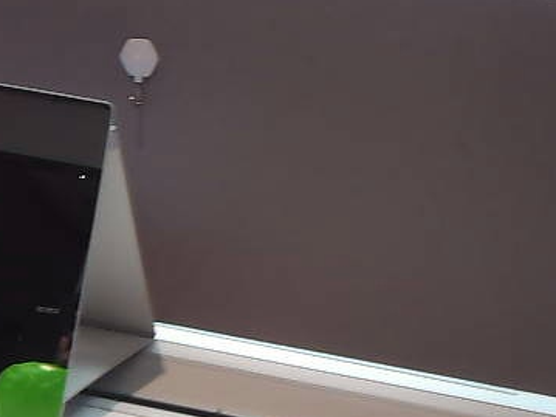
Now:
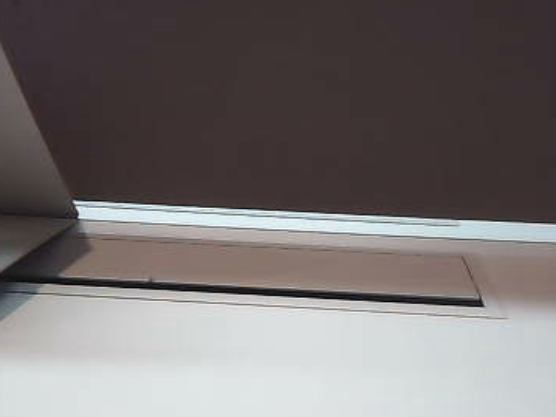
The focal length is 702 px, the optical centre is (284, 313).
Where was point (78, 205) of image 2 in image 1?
[157, 326]
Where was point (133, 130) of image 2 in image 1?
[222, 267]
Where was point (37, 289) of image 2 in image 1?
[114, 406]
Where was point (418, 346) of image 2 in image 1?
out of view
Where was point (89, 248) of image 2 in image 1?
[162, 370]
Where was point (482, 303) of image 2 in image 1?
out of view
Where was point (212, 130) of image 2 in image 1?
[294, 277]
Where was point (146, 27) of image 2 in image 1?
[250, 181]
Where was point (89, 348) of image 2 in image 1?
out of view
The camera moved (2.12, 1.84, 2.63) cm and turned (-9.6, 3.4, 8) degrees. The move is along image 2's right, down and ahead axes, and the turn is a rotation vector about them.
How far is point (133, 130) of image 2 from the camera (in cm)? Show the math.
Match in image 1: (222, 267)
Lens distortion: small
Without the rotation = (222, 267) rotated by (9.6, -3.4, -8) degrees = (163, 158)
Shift in x = 163 − 133 = 30 px
Pixels from centre = 163 − 284 = -121 px
Depth = (focal length × move right − pixels from centre × move ahead) ÷ shift = (702 × 2.12 − (-121) × 2.63) ÷ 30 = (1488.24 − (-318.23)) ÷ 30 = 1806.47 ÷ 30 = 60.2 cm
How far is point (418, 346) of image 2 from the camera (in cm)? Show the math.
Match in image 1: out of view, so can't triangulate
Depth ≈ 47.0 cm
